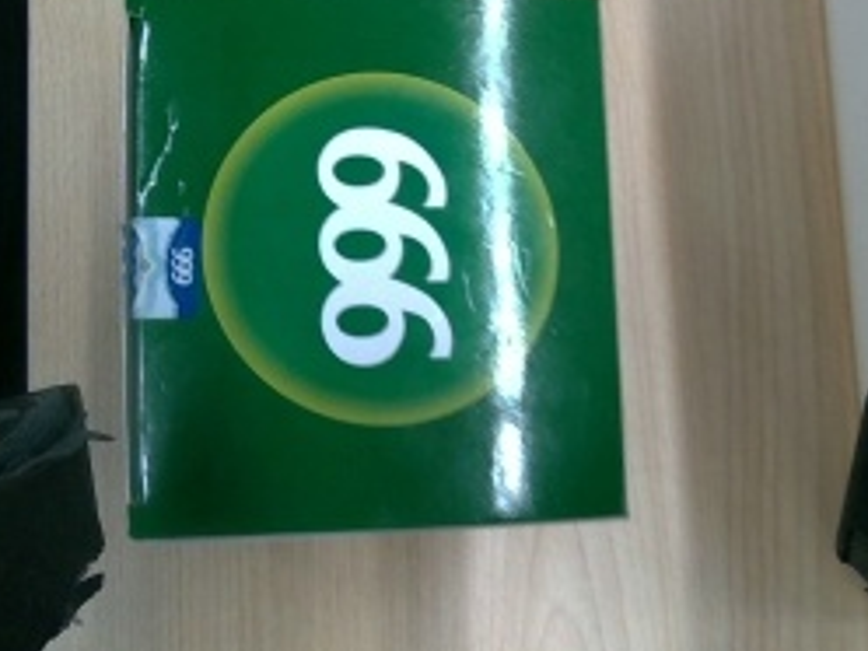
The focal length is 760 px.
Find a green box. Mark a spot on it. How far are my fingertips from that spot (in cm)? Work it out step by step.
Where the fingertips would meet: pixel (464, 411), depth ≈ 11.2 cm
Green box: pixel (372, 306), depth ≈ 11.9 cm
Forward = object depth − fingertip depth = 11.9 − 11.2 = 0.7 cm
Right of the fingertips ≈ -1.4 cm
Down from the fingertips ≈ -1.6 cm
Straight-line distance = √(forward² + right² + down²) = √(0.7² + (-1.4)² + (-1.6)²) = 2.2 cm
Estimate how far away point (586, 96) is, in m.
0.127
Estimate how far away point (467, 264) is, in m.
0.122
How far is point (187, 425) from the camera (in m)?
0.114
